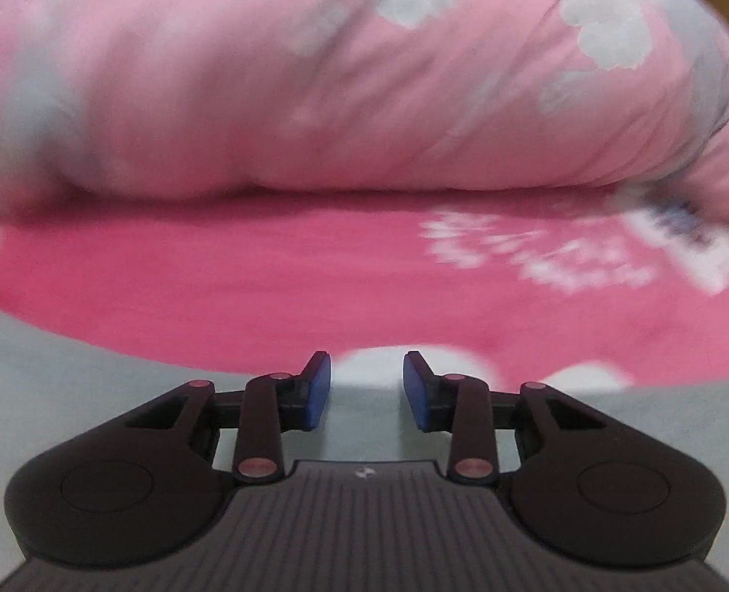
> Report the depth value at the point at (142, 414). [cm]
7.5 cm
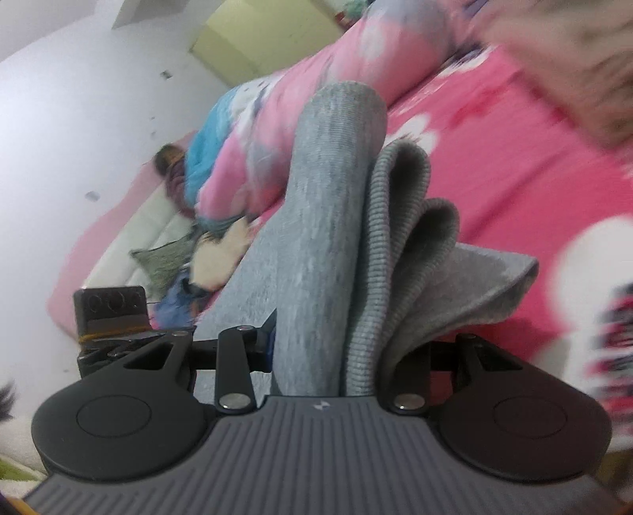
> Report the depth value at the point at (265, 44). [cm]
190.3 cm
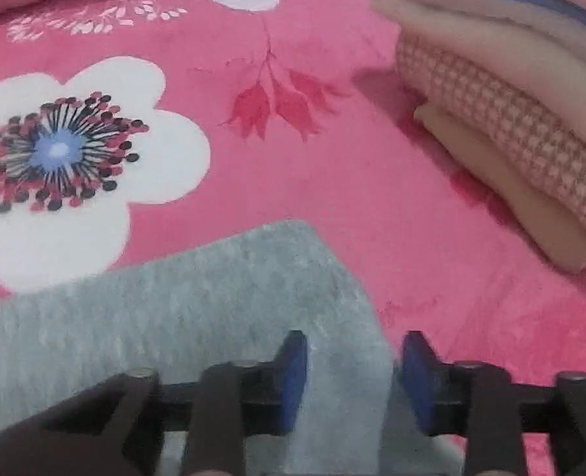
> Report the depth value at the point at (103, 225). [cm]
29.5 cm
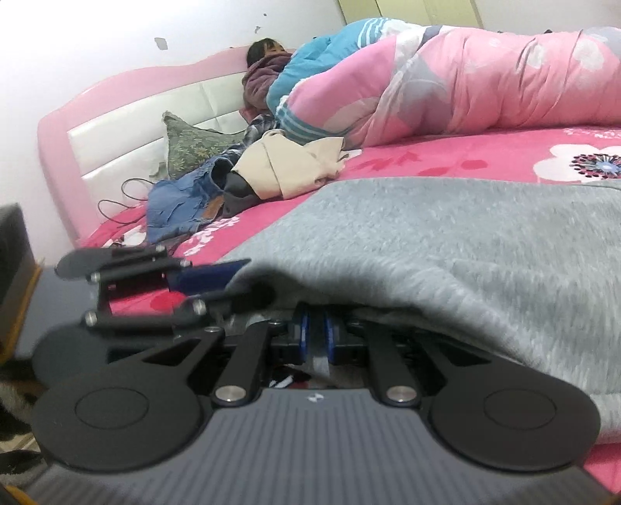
> Report the depth value at the point at (486, 255). [cm]
16.1 cm
